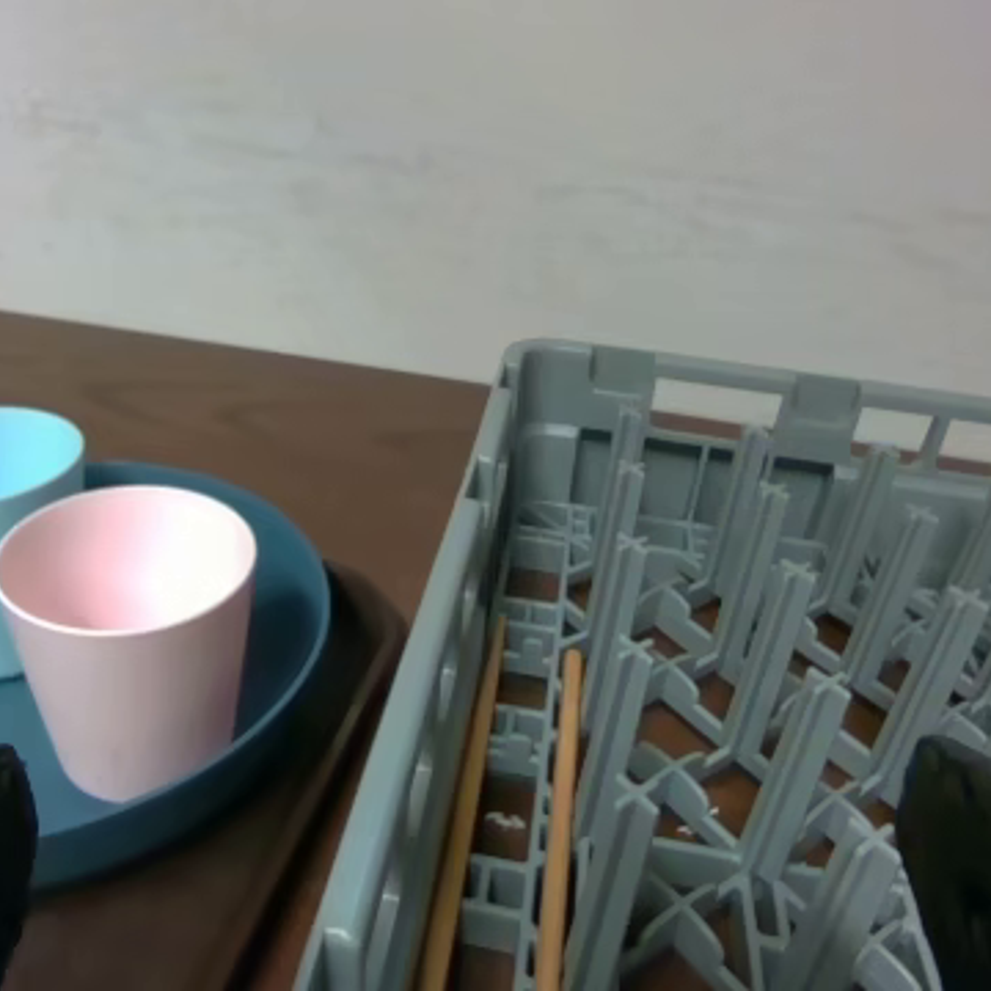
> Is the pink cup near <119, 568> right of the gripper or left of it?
left
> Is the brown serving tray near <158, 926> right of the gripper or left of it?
left
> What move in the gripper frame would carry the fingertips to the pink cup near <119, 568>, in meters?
0.111 meters left, 0.077 meters down, 0.189 meters forward
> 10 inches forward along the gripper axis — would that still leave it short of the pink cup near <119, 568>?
no
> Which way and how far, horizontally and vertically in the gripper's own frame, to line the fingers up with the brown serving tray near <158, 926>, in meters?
0.084 meters left, 0.150 meters down
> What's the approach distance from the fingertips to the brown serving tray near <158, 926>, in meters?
0.109 meters
